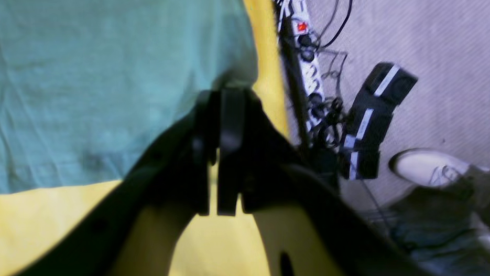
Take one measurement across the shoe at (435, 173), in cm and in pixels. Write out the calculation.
Physical size: about 11.6 cm
Edge pixels: (430, 187), (443, 152)
Size in the image = sqrt((443 - 430)^2 + (187 - 152)^2) = 37 px
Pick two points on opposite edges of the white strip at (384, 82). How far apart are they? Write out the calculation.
Physical size: about 11.1 cm
Edge pixels: (375, 96), (397, 65)
Size in the image = sqrt((397 - 375)^2 + (96 - 65)^2) = 38 px
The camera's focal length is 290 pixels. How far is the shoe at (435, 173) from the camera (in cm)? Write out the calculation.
Depth = focal length * physical size / size in the image = 290 * 11.6 / 37 = 90.9 cm
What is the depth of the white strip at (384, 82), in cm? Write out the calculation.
Depth = focal length * physical size / size in the image = 290 * 11.1 / 38 = 84.7 cm
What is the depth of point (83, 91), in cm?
18.8
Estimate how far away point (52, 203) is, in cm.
21.2
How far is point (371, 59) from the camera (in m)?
0.878
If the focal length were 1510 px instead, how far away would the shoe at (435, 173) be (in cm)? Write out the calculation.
Depth = focal length * physical size / size in the image = 1510 * 11.6 / 37 = 473.4 cm
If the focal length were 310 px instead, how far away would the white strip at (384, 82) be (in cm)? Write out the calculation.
Depth = focal length * physical size / size in the image = 310 * 11.1 / 38 = 90.6 cm
